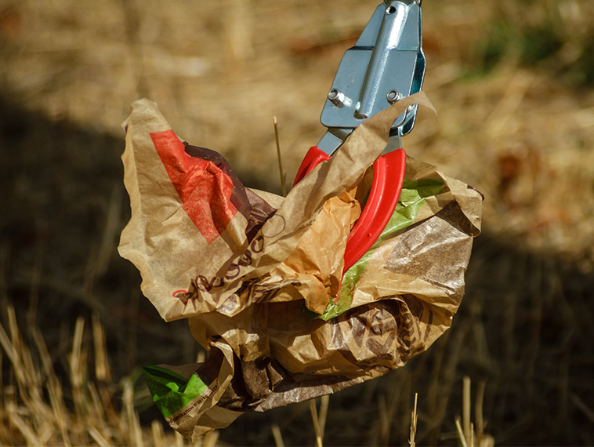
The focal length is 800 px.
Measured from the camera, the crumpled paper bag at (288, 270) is 35.4 cm away.
